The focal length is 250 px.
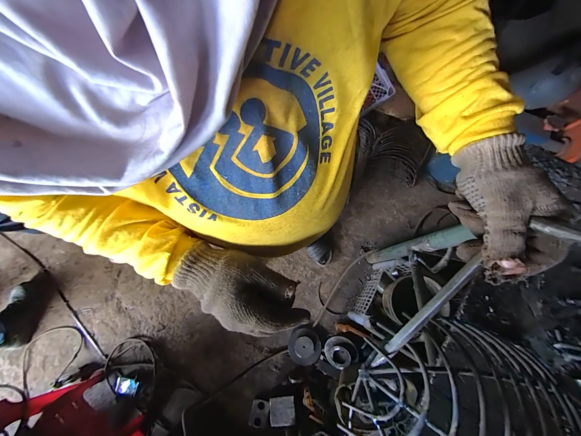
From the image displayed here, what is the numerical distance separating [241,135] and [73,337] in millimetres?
1466

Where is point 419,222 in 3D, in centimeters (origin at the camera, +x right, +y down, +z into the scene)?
(67.2, 2.4, 128.4)

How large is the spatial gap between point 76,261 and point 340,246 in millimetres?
1314

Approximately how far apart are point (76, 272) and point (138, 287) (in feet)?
1.09

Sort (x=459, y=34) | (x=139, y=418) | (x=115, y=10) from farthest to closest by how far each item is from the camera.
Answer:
(x=139, y=418) > (x=459, y=34) > (x=115, y=10)

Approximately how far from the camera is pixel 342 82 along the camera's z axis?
0.20 m

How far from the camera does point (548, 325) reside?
327mm

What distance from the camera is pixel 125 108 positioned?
147 millimetres

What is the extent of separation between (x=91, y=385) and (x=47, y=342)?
330mm

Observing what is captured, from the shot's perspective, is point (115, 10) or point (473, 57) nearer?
point (115, 10)

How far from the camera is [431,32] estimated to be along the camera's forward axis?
0.863 ft

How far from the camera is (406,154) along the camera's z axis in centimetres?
123.4

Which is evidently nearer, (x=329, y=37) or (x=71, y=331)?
(x=329, y=37)

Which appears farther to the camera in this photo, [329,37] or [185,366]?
[185,366]

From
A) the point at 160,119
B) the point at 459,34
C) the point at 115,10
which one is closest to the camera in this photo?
the point at 115,10

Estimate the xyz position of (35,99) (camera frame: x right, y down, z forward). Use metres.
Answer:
(-0.136, -0.063, 0.131)

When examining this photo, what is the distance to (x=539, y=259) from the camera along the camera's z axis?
0.22m

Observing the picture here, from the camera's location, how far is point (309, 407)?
0.93 m

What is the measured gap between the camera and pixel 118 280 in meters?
1.20

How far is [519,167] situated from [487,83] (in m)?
0.09

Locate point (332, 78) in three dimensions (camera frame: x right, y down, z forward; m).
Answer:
(0.032, -0.109, 0.193)

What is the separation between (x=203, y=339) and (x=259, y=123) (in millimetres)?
1177

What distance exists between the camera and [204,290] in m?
0.28
